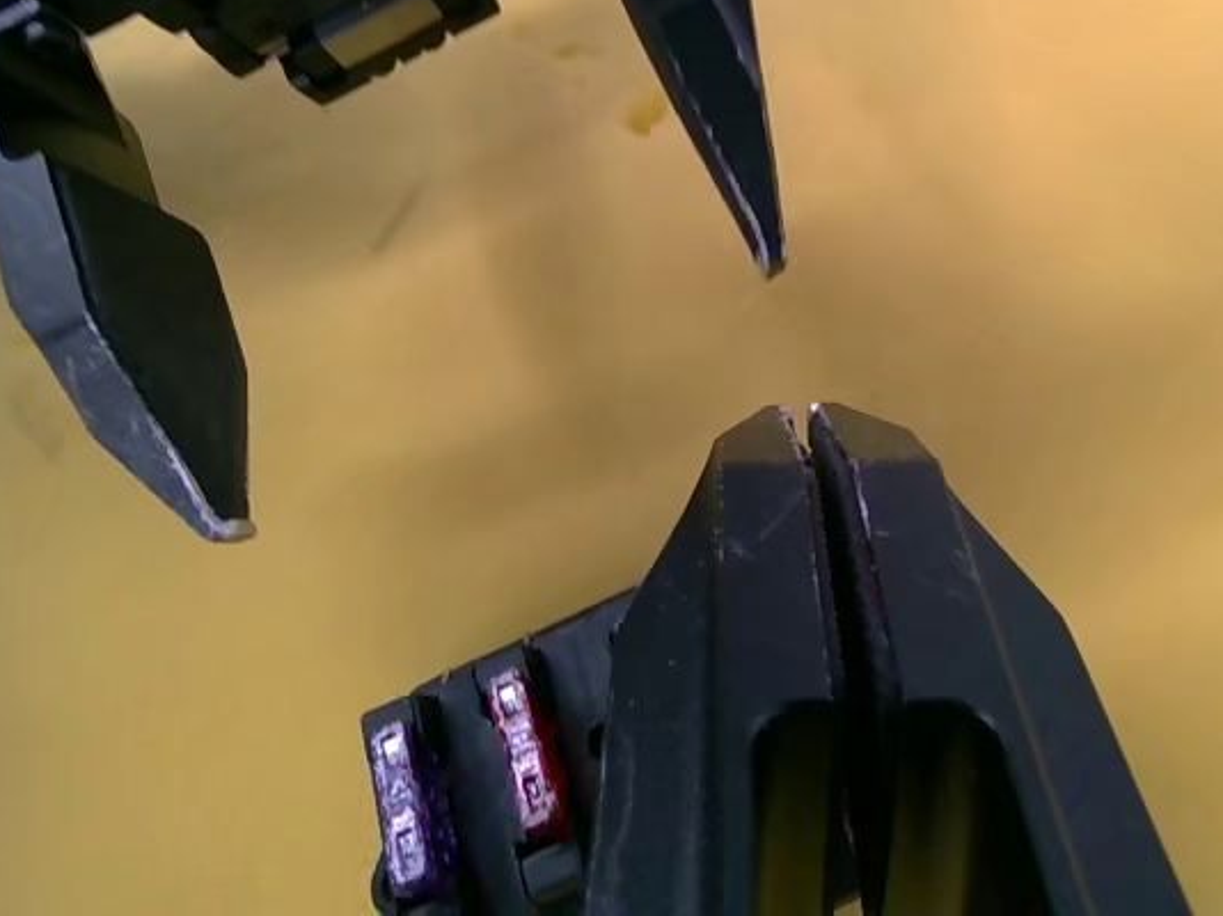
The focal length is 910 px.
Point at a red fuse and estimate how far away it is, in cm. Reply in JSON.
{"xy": [537, 777], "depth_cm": 11.2}
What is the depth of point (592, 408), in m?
0.17
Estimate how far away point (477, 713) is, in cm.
12.1
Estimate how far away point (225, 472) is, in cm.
10.7
